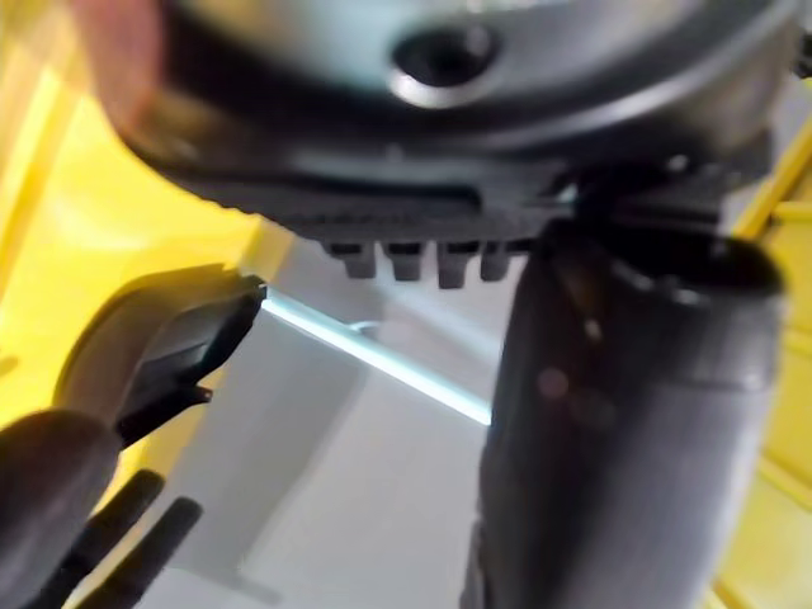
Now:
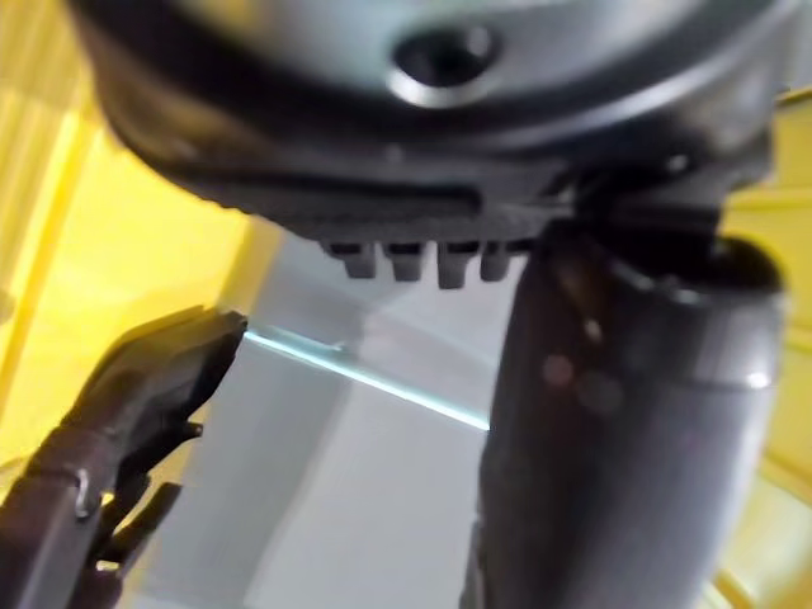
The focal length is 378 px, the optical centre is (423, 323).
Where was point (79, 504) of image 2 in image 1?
hidden
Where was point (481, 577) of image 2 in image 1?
on the gripper
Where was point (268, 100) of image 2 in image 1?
on the gripper
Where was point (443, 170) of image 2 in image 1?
on the gripper
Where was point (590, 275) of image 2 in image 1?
on the gripper
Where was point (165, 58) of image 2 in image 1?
on the gripper
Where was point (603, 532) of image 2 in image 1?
on the gripper
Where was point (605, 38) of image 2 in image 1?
on the gripper
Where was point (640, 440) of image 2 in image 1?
on the gripper
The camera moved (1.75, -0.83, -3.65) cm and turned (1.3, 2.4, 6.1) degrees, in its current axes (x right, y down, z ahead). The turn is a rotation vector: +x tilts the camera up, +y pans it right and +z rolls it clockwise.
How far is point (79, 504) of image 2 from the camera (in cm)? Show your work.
Same point in image 1: hidden, so can't triangulate
Estimated depth ≈ 18.5 cm
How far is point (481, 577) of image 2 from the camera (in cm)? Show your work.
Same point in image 1: it moves with the camera, so can't triangulate
Estimated depth ≈ 7.6 cm
